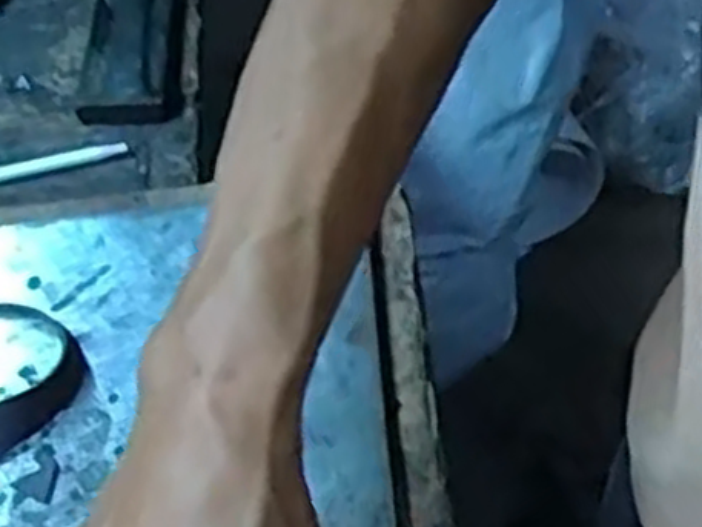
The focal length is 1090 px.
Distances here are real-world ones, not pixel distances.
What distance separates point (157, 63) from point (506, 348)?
3.115 feet

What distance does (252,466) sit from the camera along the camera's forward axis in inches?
12.44

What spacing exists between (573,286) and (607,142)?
23.2 cm

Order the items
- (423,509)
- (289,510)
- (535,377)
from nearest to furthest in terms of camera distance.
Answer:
(289,510), (423,509), (535,377)

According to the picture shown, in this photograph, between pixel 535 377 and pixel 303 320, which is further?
pixel 535 377

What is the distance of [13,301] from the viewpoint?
1.715 ft

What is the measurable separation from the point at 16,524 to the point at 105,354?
0.086m

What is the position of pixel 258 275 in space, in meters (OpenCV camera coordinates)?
(-0.027, 0.004, 0.328)

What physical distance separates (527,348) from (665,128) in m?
0.385

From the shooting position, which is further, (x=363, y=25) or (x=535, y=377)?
(x=535, y=377)

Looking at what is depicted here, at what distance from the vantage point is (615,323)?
156.2 cm

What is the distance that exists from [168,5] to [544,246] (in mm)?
1035

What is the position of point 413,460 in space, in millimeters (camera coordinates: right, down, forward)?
(27, 83, 459)

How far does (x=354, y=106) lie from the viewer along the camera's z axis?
350 millimetres

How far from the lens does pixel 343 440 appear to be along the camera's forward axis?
46.3 centimetres

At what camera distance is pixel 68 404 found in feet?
1.572

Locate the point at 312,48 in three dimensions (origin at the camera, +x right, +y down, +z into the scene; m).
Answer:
(-0.012, -0.070, 0.354)

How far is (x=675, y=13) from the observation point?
1.615 m

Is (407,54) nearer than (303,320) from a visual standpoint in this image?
No

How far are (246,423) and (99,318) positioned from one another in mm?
214

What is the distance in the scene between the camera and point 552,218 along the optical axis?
1640 mm

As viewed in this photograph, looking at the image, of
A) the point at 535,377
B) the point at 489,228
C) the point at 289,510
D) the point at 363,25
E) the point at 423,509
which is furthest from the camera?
the point at 535,377

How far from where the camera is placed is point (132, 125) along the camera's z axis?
641 mm
